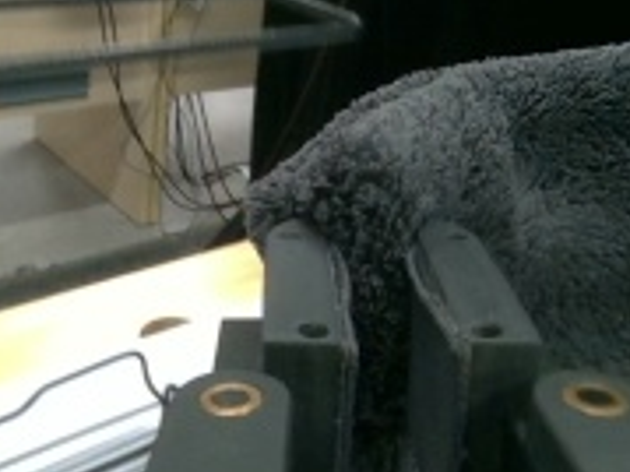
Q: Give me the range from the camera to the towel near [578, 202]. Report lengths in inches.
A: 6.5 in.
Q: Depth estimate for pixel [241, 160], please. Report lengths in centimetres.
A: 210.9 cm.
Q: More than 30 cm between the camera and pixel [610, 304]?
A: Nope.
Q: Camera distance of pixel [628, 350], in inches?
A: 6.8 in.
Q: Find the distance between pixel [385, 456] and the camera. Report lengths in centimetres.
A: 10.0 cm.
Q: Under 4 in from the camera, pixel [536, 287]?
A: Nope.
